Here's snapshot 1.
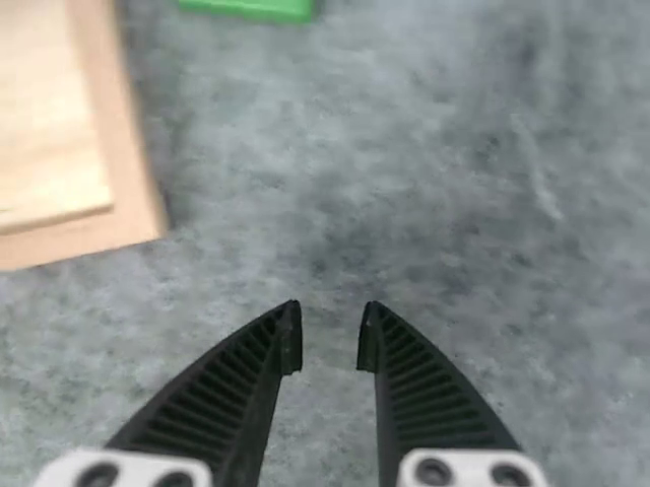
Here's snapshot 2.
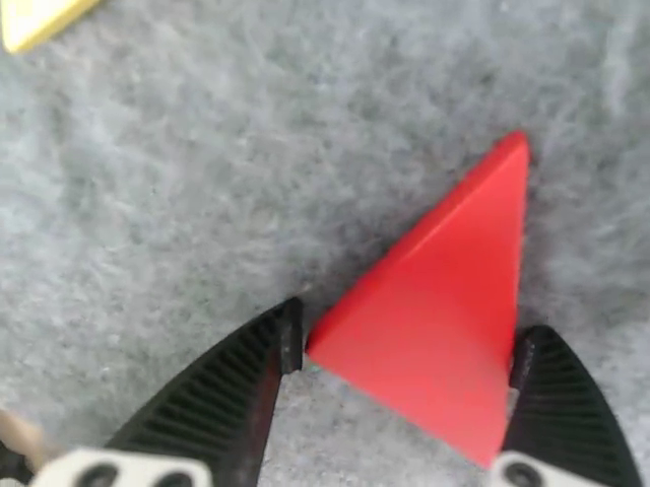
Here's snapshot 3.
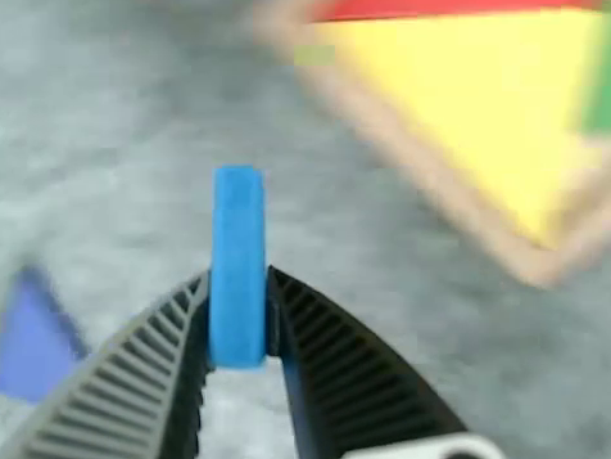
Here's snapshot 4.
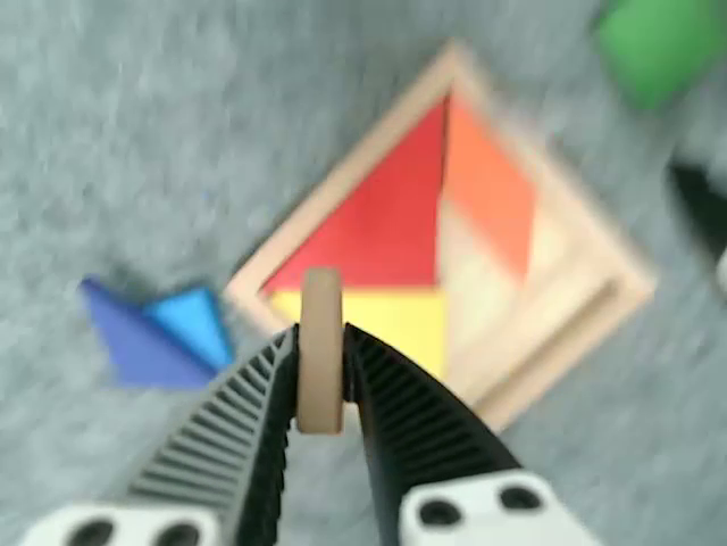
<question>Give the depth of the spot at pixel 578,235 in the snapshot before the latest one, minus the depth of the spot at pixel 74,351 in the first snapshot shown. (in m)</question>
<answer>0.038</answer>
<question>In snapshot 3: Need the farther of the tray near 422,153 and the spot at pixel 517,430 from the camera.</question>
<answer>spot at pixel 517,430</answer>
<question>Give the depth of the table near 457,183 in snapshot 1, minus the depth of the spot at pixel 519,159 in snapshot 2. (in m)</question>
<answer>0.042</answer>
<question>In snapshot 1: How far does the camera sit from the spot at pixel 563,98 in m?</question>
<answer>0.136</answer>
